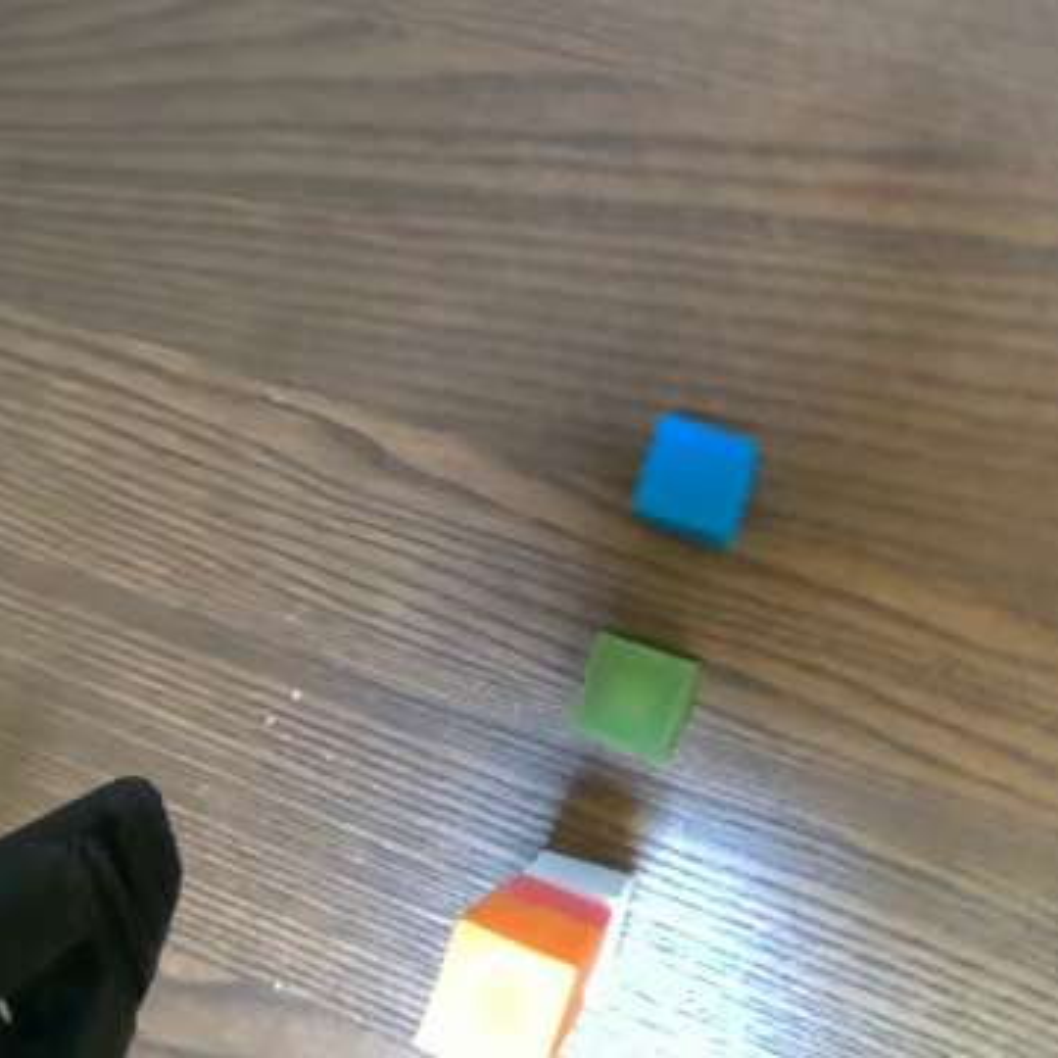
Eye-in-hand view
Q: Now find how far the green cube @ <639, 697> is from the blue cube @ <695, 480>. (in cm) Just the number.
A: 5.6
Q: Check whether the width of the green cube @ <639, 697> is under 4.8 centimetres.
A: yes
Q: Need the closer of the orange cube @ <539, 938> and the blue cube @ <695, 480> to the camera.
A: orange cube
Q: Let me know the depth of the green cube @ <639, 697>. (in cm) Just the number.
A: 24.0
